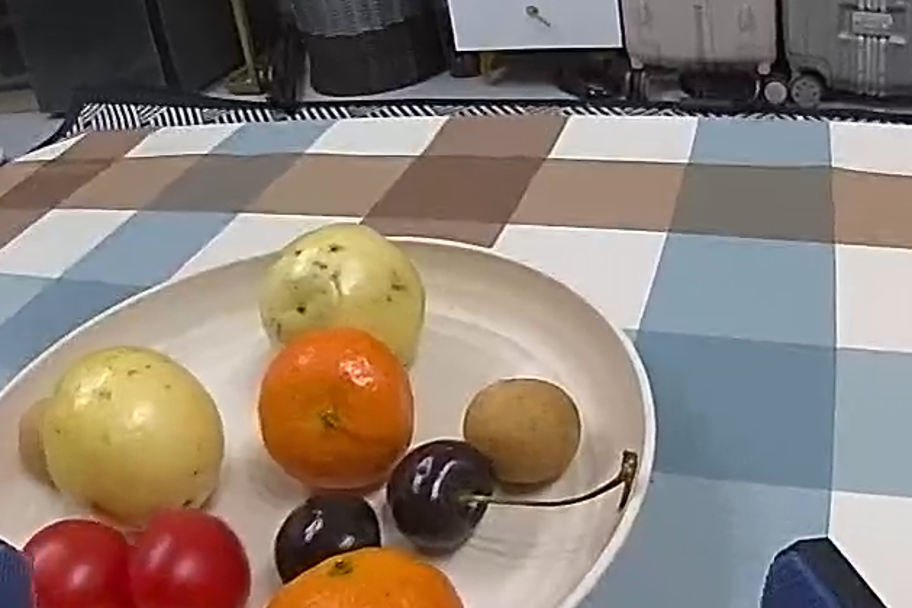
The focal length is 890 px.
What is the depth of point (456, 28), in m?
2.137
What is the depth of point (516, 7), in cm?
207.2
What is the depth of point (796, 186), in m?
0.376
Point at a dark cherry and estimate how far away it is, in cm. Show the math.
Pixel: (328, 524)
Endpoints: (274, 550), (373, 510)
Size in pixels = √((373 − 274)² + (550 − 510)²) = 107 px
Actual size ≈ 2.7 cm
Distance from the camera = focal length × actual size ÷ size in pixels = 890 × 2.7 ÷ 107 = 22.5 cm
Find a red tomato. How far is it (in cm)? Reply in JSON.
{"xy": [192, 576], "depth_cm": 20.9}
